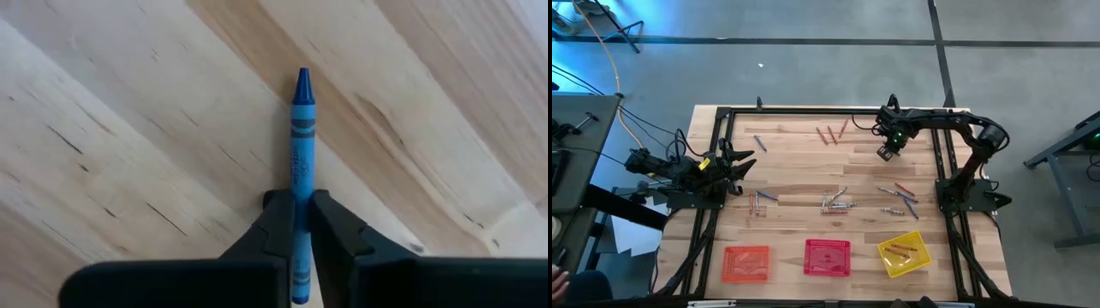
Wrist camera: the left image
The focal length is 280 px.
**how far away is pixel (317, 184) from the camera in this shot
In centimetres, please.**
10.4

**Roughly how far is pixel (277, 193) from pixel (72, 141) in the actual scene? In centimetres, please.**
7.3

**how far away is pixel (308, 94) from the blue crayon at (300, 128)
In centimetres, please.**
1.1

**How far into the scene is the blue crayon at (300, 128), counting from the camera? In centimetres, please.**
9.0

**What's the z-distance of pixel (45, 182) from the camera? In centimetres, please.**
9.9

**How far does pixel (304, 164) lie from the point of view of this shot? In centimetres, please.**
9.4

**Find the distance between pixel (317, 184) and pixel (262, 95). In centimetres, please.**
3.9

